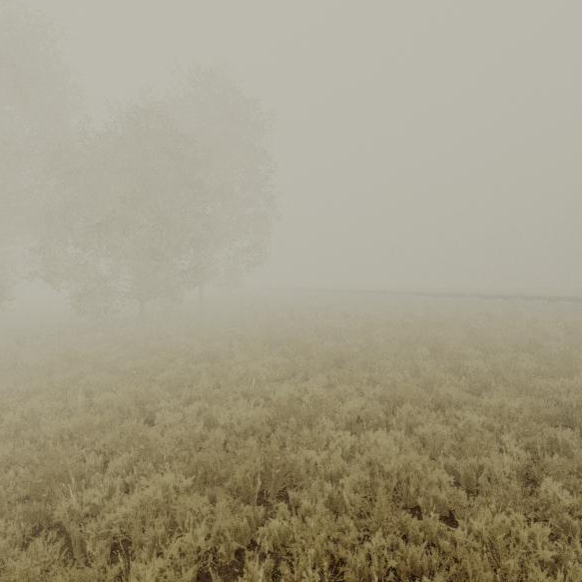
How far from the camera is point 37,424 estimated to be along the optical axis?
6.53m

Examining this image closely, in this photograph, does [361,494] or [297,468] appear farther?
[297,468]

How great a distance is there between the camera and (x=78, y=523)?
12.7 feet

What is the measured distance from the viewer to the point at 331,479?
4707 millimetres

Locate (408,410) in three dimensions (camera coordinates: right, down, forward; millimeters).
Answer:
(2238, 2294, 6102)

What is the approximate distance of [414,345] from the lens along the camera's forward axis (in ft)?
36.8

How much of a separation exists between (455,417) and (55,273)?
17.5m

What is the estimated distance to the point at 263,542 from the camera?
3.63 metres

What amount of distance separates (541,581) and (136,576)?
147 inches

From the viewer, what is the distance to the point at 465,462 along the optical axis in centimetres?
459

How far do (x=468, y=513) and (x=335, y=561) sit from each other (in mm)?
1678

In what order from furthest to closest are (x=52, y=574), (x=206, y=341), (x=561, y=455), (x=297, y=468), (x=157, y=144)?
(x=157, y=144), (x=206, y=341), (x=561, y=455), (x=297, y=468), (x=52, y=574)

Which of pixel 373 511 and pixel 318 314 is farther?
pixel 318 314

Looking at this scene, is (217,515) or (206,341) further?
(206,341)

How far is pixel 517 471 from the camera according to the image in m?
4.61

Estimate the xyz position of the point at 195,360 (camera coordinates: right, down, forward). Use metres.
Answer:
(-3.33, 2.43, 10.95)

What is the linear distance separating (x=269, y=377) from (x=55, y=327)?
626 inches

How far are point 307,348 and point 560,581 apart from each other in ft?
26.9

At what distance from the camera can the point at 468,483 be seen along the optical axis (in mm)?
4576

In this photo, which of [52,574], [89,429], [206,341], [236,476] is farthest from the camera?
[206,341]

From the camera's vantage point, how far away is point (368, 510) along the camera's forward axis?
12.2 ft
